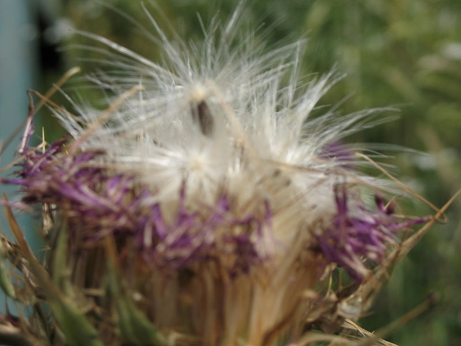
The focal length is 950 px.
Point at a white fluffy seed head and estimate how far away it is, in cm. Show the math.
Position in the image: (223, 127)
Opposite edges: (59, 113), (375, 180)
Size in pixels = sqrt((375 - 59)^2 + (180 - 113)^2) = 323 px
Physical size ≈ 4.1 cm
Distance from the camera = focal length * physical size / size in pixels = 950 * 4.1 / 323 = 12.1 cm
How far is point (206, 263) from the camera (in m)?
0.11
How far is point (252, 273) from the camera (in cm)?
11.0
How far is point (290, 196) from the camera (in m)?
0.11
